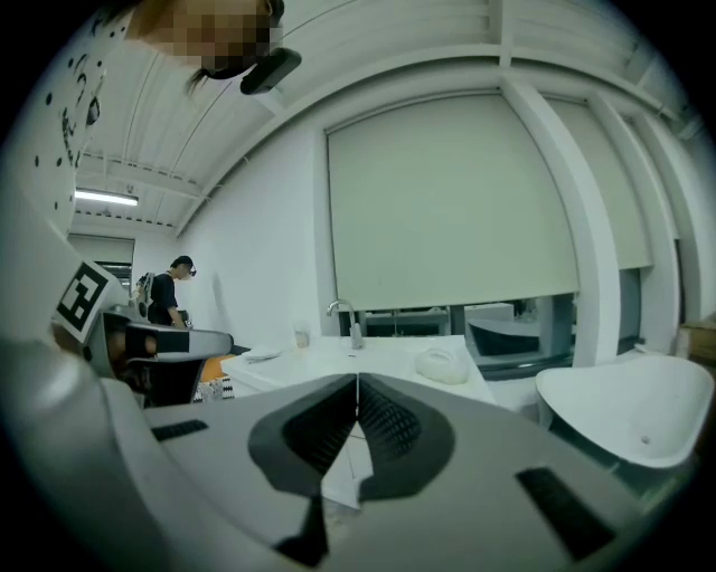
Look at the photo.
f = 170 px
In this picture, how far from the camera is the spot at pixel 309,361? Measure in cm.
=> 78.1cm
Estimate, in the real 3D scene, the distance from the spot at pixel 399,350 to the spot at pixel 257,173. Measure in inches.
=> 75.7in
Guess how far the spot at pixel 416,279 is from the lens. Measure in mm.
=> 942mm
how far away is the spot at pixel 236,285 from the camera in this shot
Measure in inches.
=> 54.1in
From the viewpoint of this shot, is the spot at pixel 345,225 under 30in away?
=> No
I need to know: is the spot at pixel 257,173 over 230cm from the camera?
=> No
